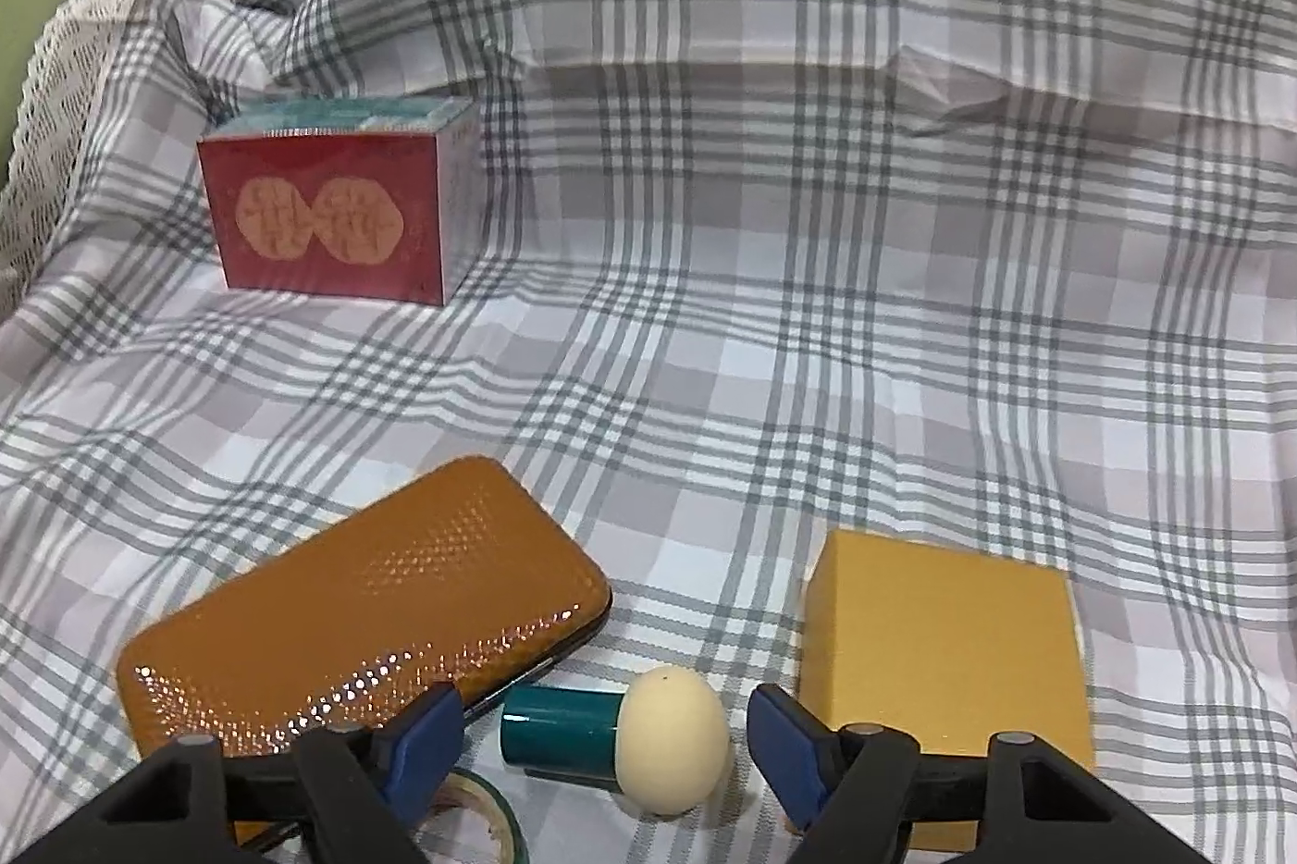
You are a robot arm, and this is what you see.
**Which way should a wrist camera swing, right or left, to re-center its view from the teal handle to the yellow sponge block at 947,648?**
right

**Should I tell a person facing the camera to turn to their right from the teal handle to find the yellow sponge block at 947,648?**
no

